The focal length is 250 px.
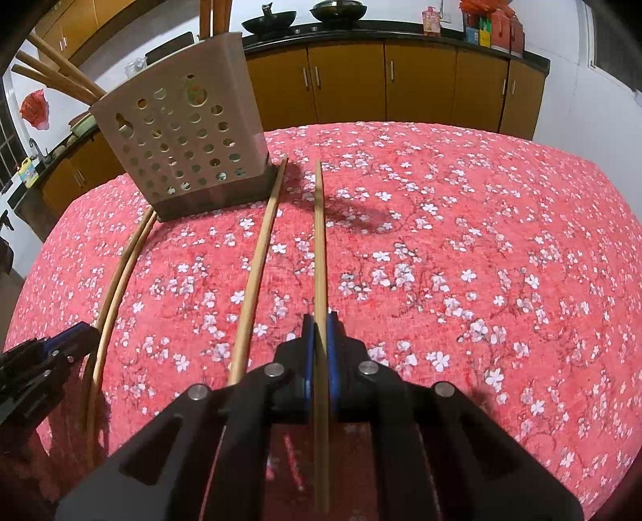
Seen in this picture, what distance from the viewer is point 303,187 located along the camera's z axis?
208 mm

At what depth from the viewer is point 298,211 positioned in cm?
18.9

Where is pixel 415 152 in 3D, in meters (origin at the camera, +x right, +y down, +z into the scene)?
(0.102, -0.117, 0.231)

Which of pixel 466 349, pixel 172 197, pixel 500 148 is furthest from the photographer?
pixel 500 148

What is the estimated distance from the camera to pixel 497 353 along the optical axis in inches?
4.05

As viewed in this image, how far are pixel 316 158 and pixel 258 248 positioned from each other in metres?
0.126

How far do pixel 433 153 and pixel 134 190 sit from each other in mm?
399

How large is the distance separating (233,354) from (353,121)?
4.428 feet

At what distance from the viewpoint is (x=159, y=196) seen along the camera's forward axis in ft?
0.623

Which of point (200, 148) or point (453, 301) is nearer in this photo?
point (453, 301)

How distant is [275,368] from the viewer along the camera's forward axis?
76mm

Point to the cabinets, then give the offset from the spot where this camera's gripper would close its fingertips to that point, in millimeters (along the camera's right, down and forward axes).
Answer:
(421,80), offset (532, -987, 826)

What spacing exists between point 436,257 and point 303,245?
3.52 inches

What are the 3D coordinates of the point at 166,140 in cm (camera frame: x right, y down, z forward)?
(-11.9, -9.3, 14.7)

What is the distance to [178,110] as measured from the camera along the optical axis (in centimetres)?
12.9

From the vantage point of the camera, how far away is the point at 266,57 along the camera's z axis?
86.1 centimetres

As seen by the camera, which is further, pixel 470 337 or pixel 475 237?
pixel 475 237

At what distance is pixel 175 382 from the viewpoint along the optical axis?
0.377 ft
